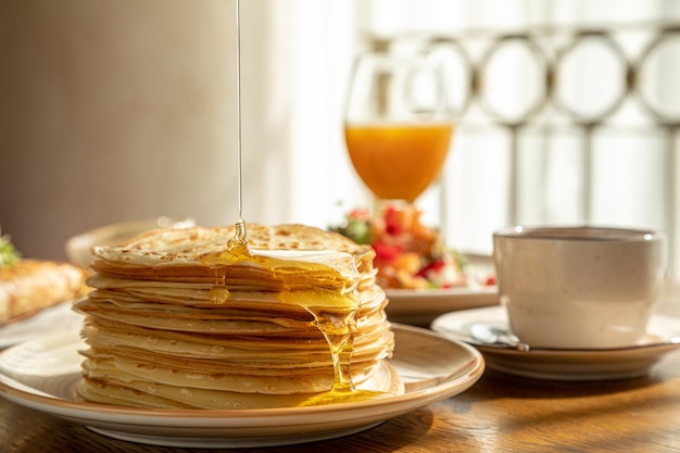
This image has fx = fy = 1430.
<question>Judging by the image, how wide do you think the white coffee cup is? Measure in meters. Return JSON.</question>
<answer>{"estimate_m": 0.087}</answer>
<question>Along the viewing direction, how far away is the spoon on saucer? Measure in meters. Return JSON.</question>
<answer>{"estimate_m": 0.792}</answer>
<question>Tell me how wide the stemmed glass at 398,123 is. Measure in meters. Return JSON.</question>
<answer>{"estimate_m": 0.089}</answer>
